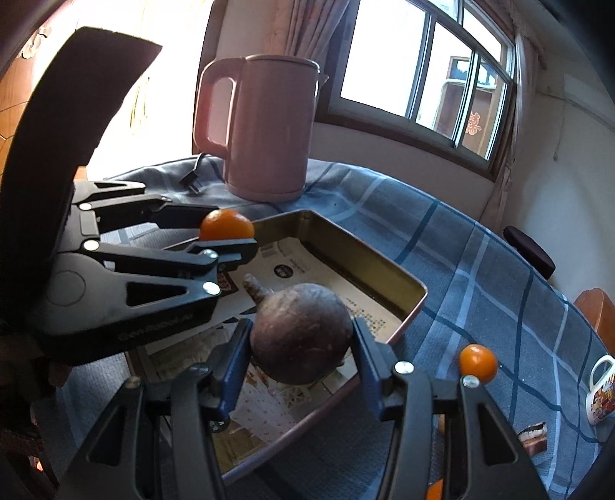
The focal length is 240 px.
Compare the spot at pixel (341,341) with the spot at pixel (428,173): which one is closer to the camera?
spot at pixel (341,341)
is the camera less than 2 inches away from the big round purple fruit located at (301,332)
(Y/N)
N
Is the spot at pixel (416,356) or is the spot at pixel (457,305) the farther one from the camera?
spot at pixel (457,305)
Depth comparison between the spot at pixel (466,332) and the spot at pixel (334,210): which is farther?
spot at pixel (334,210)
